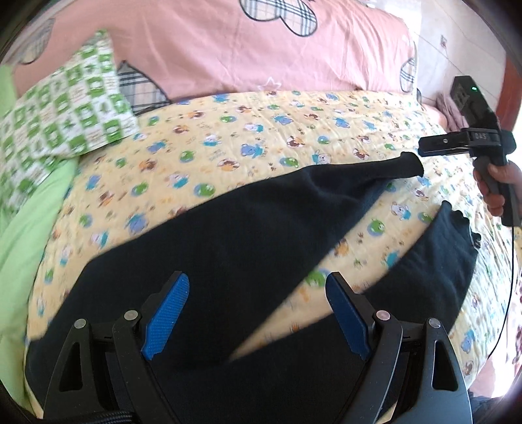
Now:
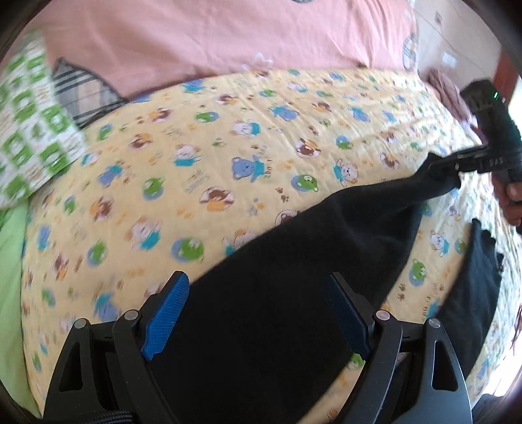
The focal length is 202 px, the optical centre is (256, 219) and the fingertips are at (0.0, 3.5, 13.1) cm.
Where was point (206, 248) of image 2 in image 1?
[216, 190]
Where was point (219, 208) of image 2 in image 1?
[229, 170]
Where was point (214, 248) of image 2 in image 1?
[222, 190]
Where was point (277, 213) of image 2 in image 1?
[266, 176]
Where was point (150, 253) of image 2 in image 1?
[179, 190]
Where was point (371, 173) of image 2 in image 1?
[343, 160]
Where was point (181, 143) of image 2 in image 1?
[209, 133]
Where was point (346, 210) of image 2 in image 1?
[315, 175]
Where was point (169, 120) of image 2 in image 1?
[201, 118]
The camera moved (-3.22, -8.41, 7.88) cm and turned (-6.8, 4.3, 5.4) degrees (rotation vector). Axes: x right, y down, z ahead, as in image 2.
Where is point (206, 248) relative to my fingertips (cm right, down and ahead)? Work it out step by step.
In image 1: (216, 190)
Lens distortion: small
Corrected for the turn = (216, 190) rotated by (6.8, -4.3, -5.4) degrees = (195, 169)
Shift in y = 169 - 248 = -79 px
Pixels from centre = 169 - 219 = -50 px
Depth = (focal length * move down - pixels from centre * move ahead) / shift = (202 * (-8.41) - (-50) * 7.88) / (-79) = (-1698.82 - (-394)) / (-79) = -1304.82 / (-79) = 16.5 cm
Right of the camera ≈ -4.3 cm
Down from the camera ≈ 2.4 cm
From the fingertips = (right, down, depth) - fingertips = (-4.3, 2.4, 16.5) - (0.0, 3.5, 13.1) = (-4.3, -1.1, 3.4) cm
Between the fingers? no
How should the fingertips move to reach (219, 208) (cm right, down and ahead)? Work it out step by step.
In image 1: (229, 170)
Lens distortion: small
Corrected for the turn = (229, 170) rotated by (6.8, -4.3, -5.4) degrees = (206, 147)
Shift in y = 147 - 208 = -61 px
Pixels from centre = 147 - 219 = -72 px
Depth = (focal length * move down - pixels from centre * move ahead) / shift = (202 * (-8.41) - (-72) * 7.88) / (-61) = (-1698.82 - (-567.36)) / (-61) = -1131.46 / (-61) = 18.5 cm
Right of the camera = (x - centre x) * depth / focal length = (219 - 256) * 18.5 / 202 = -3.4 cm
Down from the camera = (y - centre y) * depth / focal length = (208 - 219) * 18.5 / 202 = -1.0 cm
From the fingertips = (right, down, depth) - fingertips = (-3.4, -1.0, 18.5) - (0.0, 3.5, 13.1) = (-3.4, -4.5, 5.4) cm
Between the fingers? no
